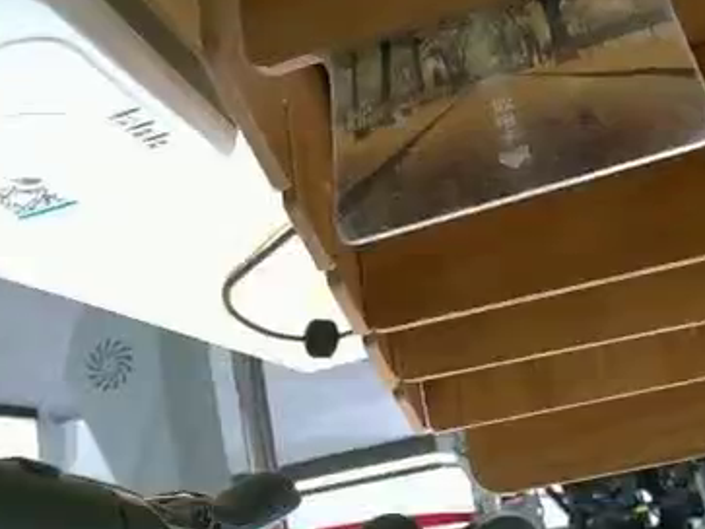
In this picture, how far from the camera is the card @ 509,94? 13.1 cm.
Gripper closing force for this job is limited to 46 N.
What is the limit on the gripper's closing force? The gripper's closing force is limited to 46 N.
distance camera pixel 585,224 20.1 cm.
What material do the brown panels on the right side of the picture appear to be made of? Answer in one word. Wood
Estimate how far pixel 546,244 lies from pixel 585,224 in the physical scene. 1.0 cm.
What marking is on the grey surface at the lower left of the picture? It has a round pinwheel-like marking made of dark slits radiating from a centre.
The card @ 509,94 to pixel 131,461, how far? 144.7 cm.
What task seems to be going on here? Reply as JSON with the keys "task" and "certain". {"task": "handling or placing a picture card at a tiered brown rack", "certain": false}
